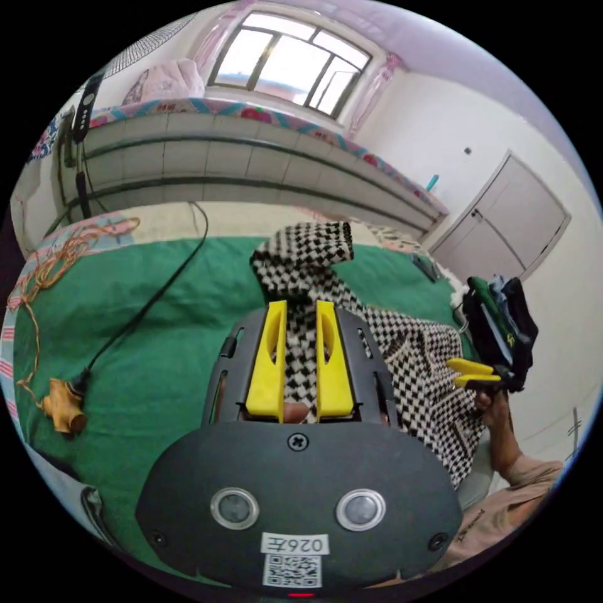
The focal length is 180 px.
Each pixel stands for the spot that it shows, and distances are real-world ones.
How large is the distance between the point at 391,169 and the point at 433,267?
2.990 ft

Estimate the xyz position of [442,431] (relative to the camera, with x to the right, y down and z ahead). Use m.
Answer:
(0.326, 0.298, 0.279)

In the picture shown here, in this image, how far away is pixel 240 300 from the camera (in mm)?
303

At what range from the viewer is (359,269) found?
49.0 cm

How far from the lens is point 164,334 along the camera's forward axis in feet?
0.74

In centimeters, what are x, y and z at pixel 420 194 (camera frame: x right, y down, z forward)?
(119.0, -116.0, 138.3)

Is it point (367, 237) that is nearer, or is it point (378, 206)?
point (367, 237)

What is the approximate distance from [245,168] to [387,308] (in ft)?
3.34

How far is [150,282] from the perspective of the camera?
9.24 inches

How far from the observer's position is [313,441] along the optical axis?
0.152 ft

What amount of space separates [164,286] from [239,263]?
0.493 feet

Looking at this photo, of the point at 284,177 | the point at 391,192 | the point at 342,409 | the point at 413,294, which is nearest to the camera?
the point at 342,409

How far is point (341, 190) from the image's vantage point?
1.13 m

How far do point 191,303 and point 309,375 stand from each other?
8.81 inches

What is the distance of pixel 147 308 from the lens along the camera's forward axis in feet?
0.72

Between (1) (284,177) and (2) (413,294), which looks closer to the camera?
(2) (413,294)

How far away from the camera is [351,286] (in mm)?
436

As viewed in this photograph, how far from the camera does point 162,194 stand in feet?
2.22

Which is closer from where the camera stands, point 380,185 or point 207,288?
point 207,288

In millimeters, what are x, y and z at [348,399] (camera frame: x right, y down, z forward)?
(18, 39, 67)

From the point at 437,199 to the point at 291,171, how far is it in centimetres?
212.9

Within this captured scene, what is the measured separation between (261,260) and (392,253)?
572 mm

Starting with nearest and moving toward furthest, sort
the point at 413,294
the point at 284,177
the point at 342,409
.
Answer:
the point at 342,409 < the point at 413,294 < the point at 284,177
